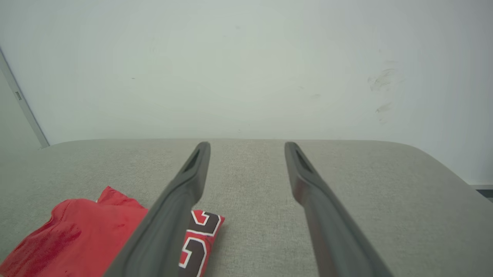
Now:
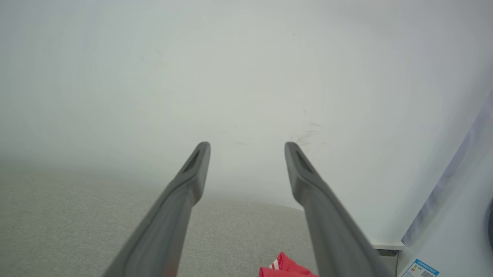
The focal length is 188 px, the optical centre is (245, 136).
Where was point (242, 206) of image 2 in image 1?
[333, 140]
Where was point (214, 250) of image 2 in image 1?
[324, 163]
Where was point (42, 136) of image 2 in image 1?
[155, 119]
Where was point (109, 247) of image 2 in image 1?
[246, 164]
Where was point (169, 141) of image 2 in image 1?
[252, 104]
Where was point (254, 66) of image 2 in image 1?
[320, 16]
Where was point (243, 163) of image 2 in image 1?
[319, 113]
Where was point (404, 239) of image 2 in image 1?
out of view
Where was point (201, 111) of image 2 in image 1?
[276, 71]
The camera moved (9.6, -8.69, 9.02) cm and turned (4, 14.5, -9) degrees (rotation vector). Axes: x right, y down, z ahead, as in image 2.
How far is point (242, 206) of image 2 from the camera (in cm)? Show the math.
Same point in image 1: (333, 140)
Lens distortion: small
With the camera's turn undone = (333, 140) rotated by (-4, -14.5, 9) degrees = (278, 162)
Shift in y = 162 − 206 = -44 px
Pixels from centre = 162 − 136 = 26 px
Depth = (focal length × move down − pixels from centre × move ahead) / shift = (188 × (-8.69) − 26 × 9.02) / (-44) = (-1633.72 − 234.52) / (-44) = -1868.24 / (-44) = 42.5 cm
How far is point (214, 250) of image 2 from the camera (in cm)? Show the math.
Same point in image 1: (324, 163)
Lens distortion: small
With the camera's turn undone = (324, 163) rotated by (-4, -14.5, 9) degrees = (267, 182)
Shift in y = 182 − 250 = -68 px
Pixels from centre = 182 − 136 = 46 px
Depth = (focal length × move down − pixels from centre × move ahead) / shift = (188 × (-8.69) − 46 × 9.02) / (-68) = (-1633.72 − 414.92) / (-68) = -2048.64 / (-68) = 30.1 cm
